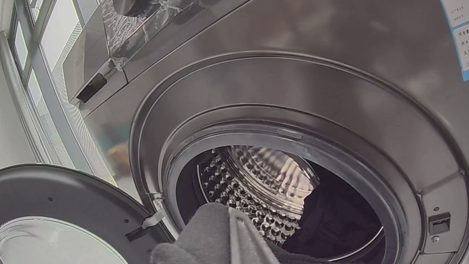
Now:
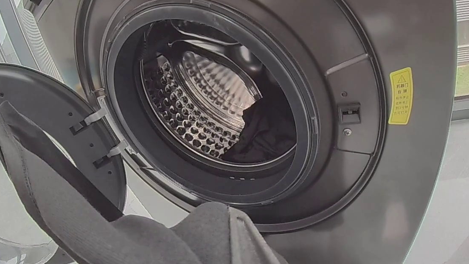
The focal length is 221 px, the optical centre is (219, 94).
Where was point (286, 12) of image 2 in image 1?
[383, 141]
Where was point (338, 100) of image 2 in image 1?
[429, 214]
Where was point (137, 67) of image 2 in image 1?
[195, 169]
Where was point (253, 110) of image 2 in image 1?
[316, 199]
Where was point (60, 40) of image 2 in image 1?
[111, 142]
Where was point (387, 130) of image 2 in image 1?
out of view
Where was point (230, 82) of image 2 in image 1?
[285, 164]
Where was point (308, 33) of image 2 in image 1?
[405, 159]
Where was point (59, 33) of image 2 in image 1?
[110, 135]
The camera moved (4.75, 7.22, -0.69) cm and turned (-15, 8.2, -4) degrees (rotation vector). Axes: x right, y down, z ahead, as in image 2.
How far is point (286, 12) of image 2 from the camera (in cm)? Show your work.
In image 1: (383, 141)
Lens distortion: too large to triangulate
Estimated depth: about 17.5 cm
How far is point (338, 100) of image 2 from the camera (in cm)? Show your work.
In image 1: (429, 214)
Lens distortion: too large to triangulate
Estimated depth: about 19.1 cm
